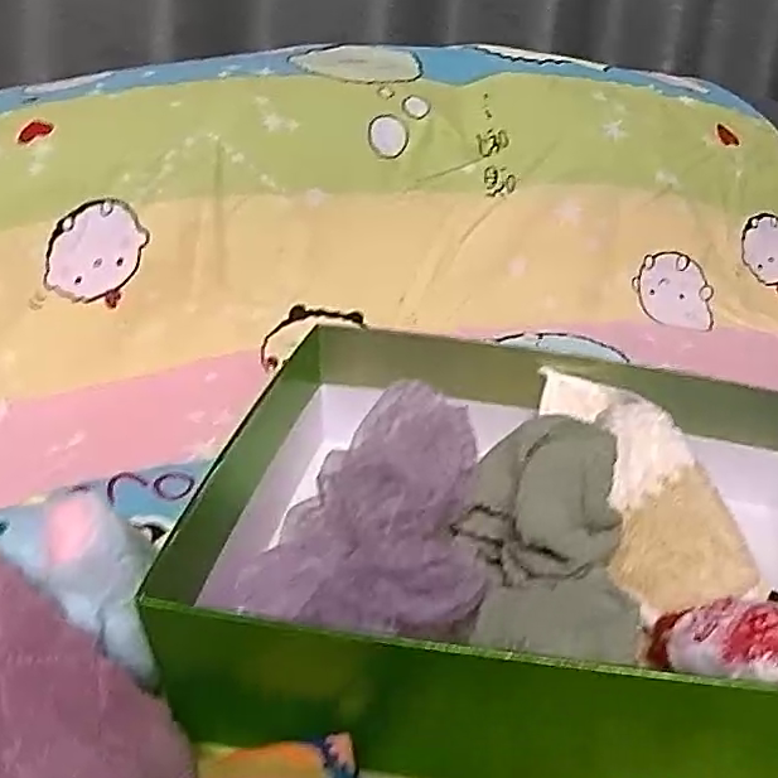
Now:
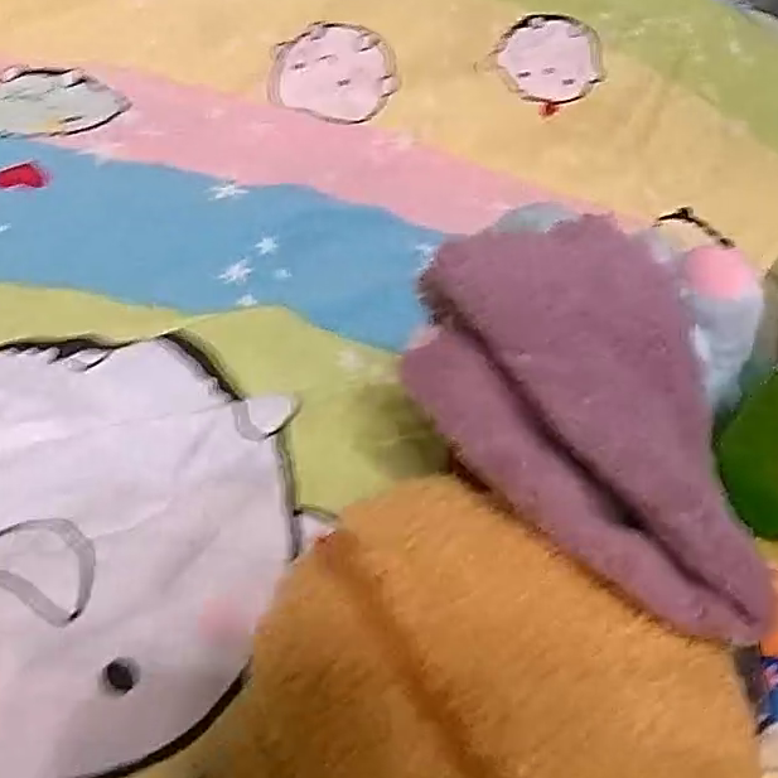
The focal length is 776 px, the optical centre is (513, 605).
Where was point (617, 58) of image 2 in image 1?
[154, 210]
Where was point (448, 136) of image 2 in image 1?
[38, 379]
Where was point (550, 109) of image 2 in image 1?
[113, 298]
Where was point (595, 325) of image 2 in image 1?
out of view
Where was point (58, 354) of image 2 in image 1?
out of view
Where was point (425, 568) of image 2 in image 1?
out of view
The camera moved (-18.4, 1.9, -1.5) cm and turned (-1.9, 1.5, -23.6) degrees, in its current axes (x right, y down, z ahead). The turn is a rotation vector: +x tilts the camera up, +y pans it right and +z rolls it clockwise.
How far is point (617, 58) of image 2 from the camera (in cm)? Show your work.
Same point in image 1: (154, 210)
Lens distortion: too large to triangulate
Estimated depth ≈ 41.3 cm
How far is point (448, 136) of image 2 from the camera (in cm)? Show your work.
Same point in image 1: (38, 379)
Lens distortion: too large to triangulate
Estimated depth ≈ 40.5 cm
